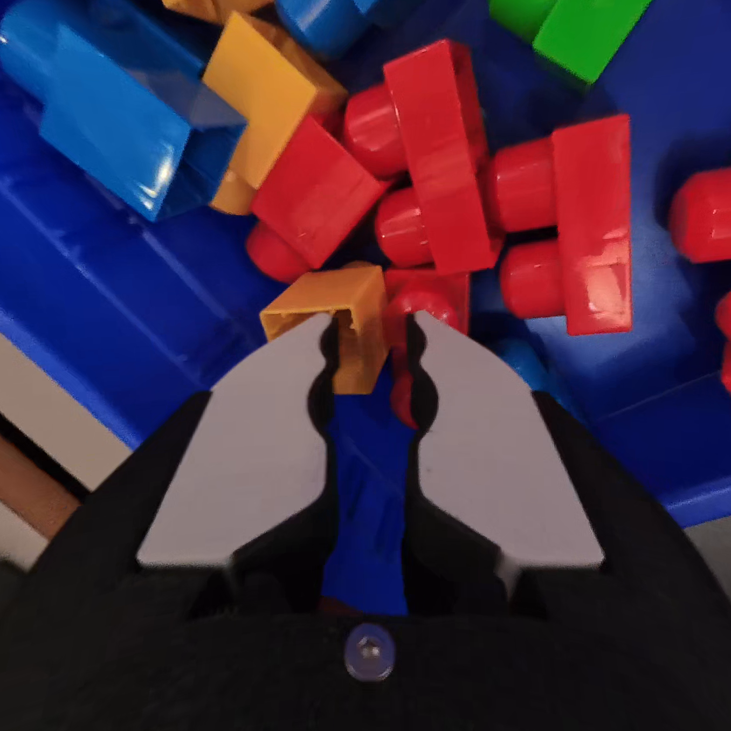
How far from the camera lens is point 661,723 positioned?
0.145 feet

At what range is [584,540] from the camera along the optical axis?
65mm

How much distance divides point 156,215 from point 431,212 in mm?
81

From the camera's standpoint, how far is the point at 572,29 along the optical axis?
102 millimetres

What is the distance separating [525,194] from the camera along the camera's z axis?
0.418 feet

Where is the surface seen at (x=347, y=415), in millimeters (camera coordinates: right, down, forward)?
(-6, 19, 173)

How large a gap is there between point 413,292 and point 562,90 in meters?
0.080

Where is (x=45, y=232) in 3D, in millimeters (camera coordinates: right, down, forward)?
(-86, -37, 120)

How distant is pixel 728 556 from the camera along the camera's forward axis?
0.211 m

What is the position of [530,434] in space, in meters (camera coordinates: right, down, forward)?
(0.032, 0.013, 0.083)

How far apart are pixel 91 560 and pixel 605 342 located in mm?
177

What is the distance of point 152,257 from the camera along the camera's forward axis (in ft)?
0.460

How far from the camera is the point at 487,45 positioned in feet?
0.438

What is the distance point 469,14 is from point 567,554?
0.153m

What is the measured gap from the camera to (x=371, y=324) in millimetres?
142

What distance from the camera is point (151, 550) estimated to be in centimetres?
6.5

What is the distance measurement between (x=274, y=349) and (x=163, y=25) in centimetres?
11.1
